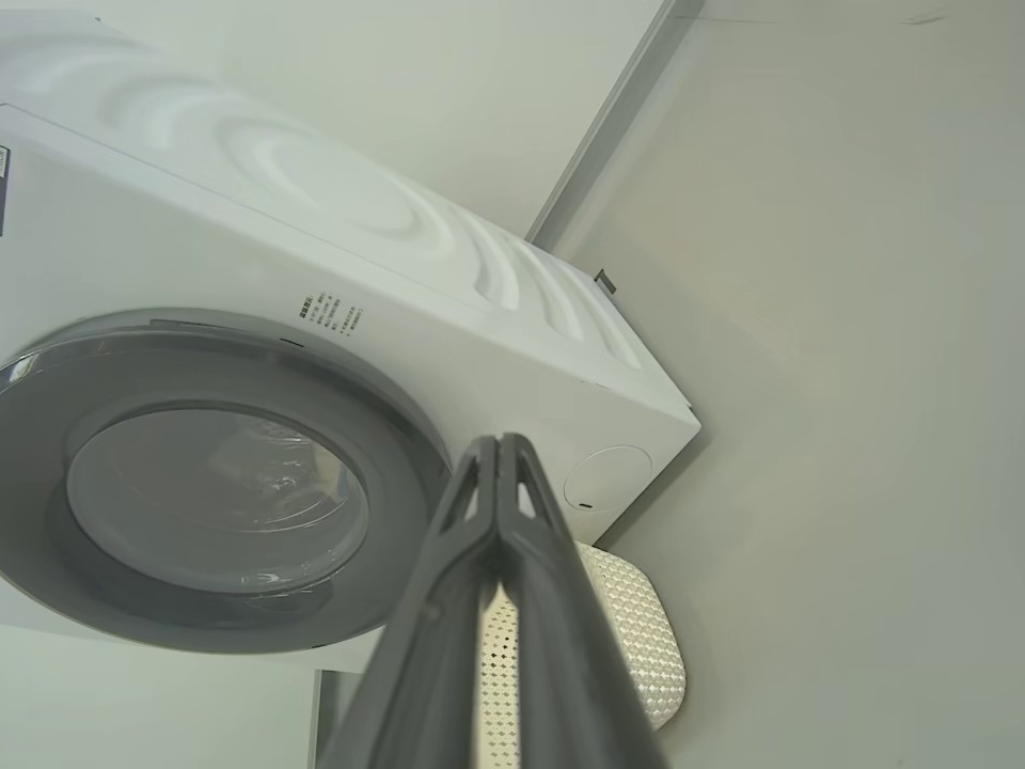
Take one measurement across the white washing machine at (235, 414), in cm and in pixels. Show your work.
Real size ≈ 62.5 cm
Edge pixels: (206, 651), (274, 111)
Size in pixels = √((274 - 206)² + (651 - 111)²) = 544 px
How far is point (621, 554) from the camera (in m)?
0.675
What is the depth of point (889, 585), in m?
0.411
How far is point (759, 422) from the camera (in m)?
0.571
